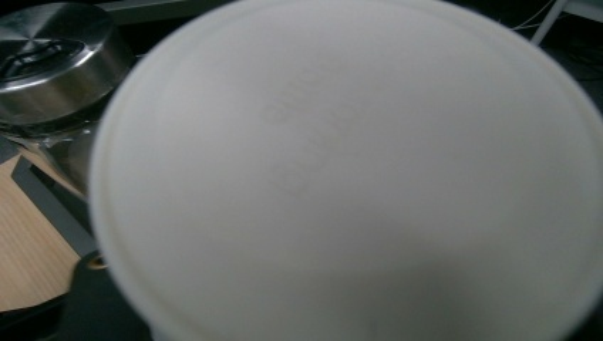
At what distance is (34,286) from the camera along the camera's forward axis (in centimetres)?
25.1

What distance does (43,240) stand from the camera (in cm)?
27.5

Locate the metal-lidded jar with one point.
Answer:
(49, 57)

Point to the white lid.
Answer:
[349,171]
